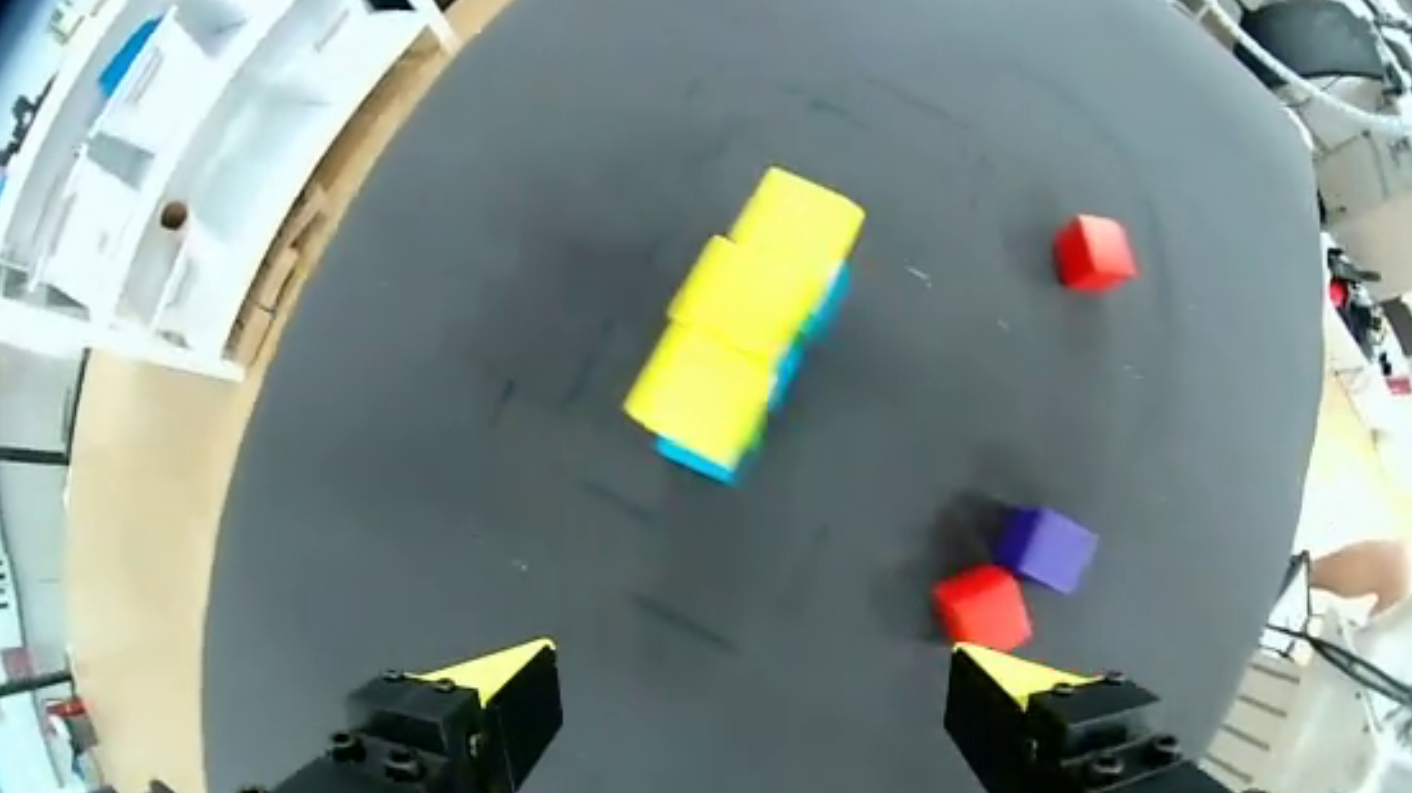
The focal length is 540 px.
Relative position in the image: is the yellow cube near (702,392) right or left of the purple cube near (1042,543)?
left
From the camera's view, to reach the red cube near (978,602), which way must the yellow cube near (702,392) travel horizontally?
right
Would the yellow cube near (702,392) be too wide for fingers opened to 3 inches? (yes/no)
no
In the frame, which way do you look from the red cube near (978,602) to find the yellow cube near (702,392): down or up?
up
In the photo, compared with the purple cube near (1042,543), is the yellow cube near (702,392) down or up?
up
